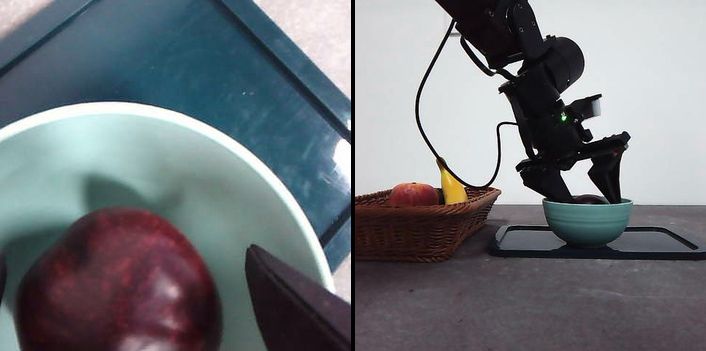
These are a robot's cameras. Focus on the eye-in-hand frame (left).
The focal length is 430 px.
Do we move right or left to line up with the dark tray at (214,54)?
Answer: right
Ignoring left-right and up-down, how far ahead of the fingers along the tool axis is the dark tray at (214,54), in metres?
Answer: 0.095 metres
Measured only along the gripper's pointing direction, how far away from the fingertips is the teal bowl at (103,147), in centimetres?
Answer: 2.9 centimetres
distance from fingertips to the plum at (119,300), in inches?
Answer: 0.7 inches
